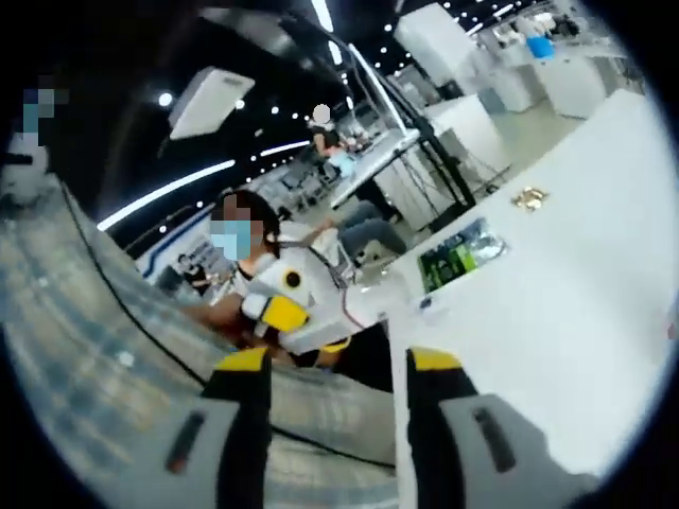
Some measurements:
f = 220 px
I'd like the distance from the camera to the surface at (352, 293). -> 16.2 cm
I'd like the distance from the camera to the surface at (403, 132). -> 40.4 cm
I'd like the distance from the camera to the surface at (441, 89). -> 322.5 cm
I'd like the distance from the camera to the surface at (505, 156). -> 138.3 cm
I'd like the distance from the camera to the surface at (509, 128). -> 182.1 cm
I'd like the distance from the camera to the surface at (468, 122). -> 131.0 cm
